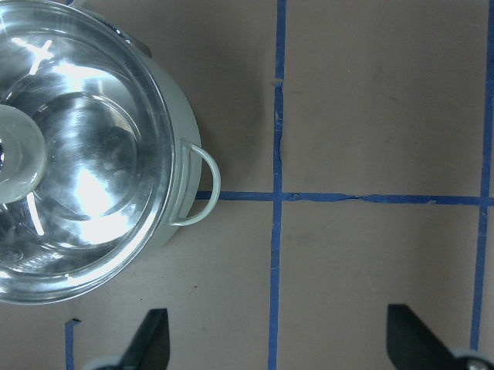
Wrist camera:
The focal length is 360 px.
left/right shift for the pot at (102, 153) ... left 15.9 cm
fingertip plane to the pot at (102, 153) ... 20.6 cm
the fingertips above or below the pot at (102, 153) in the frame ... below
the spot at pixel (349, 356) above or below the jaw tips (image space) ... below
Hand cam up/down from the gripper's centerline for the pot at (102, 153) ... up
